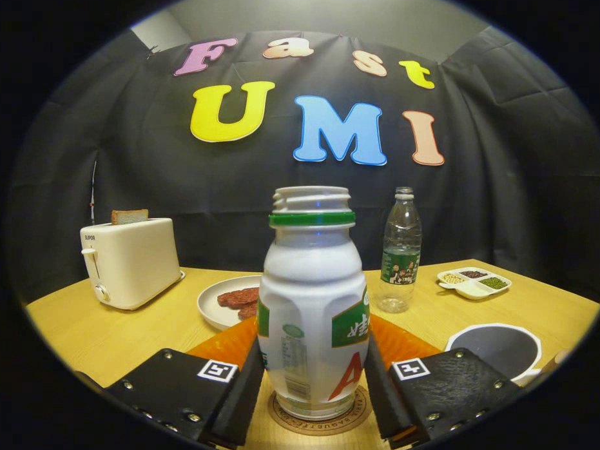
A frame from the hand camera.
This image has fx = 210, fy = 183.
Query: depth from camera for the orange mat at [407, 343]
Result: Maybe 8.1 cm.
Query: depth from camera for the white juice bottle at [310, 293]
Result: Maybe 8.0 cm.
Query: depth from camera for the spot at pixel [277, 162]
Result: Maybe 63.8 cm.
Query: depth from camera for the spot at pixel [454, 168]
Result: Maybe 66.4 cm.
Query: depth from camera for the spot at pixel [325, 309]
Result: Maybe 7.8 cm.
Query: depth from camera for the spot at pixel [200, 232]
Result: Maybe 61.9 cm.
